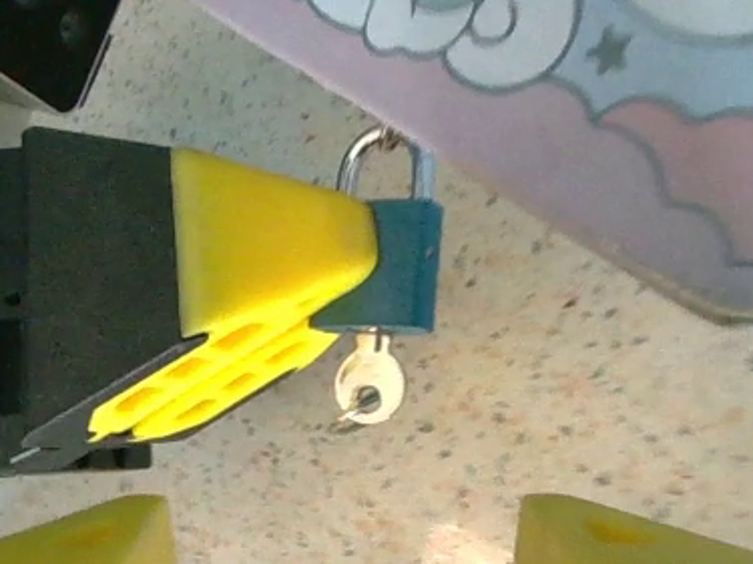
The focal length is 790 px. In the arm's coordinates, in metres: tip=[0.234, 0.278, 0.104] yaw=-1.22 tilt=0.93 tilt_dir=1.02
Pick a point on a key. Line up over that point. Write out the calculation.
Key: pixel (364, 394)
Going straight down, the gripper lands at: (627, 482)
Gap right in the image ~ -0.032 m
Gap up in the image ~ 0.018 m
Image right, in the arm's axes = (cos(yaw), sin(yaw)) = (cos(-1.22), sin(-1.22)) = (0.344, -0.939)
Image up, in the arm's axes = (-sin(yaw), cos(yaw)) = (0.939, 0.344)
Move = gap right * image right + gap up * image up = -0.032 * (0.344, -0.939) + 0.018 * (0.939, 0.344) = (0.006, 0.036) m
Goal = tip + move = (0.234, 0.278) + (0.006, 0.036) = (0.240, 0.314) m
Distance to move = sqrt(0.006**2 + 0.036**2) = 0.036 m
Lined up to begin with (within 0.02 m)? 0.036 >= 0.02, so no
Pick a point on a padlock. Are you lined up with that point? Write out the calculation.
Padlock: pixel (398, 267)
Going straight down, the gripper lands at: (627, 482)
Gap right in the image ~ -0.021 m
Gap up in the image ~ 0.041 m
Image right, in the arm's axes = (cos(yaw), sin(yaw)) = (cos(-1.22), sin(-1.22)) = (0.344, -0.939)
Image up, in the arm's axes = (-sin(yaw), cos(yaw)) = (0.939, 0.344)
Move = gap right * image right + gap up * image up = -0.021 * (0.344, -0.939) + 0.041 * (0.939, 0.344) = (0.031, 0.034) m
Goal = tip + move = (0.234, 0.278) + (0.031, 0.034) = (0.265, 0.312) m
Distance to move = sqrt(0.031**2 + 0.034**2) = 0.046 m
Lined up (within 0.02 m)? 0.046 >= 0.02, so no
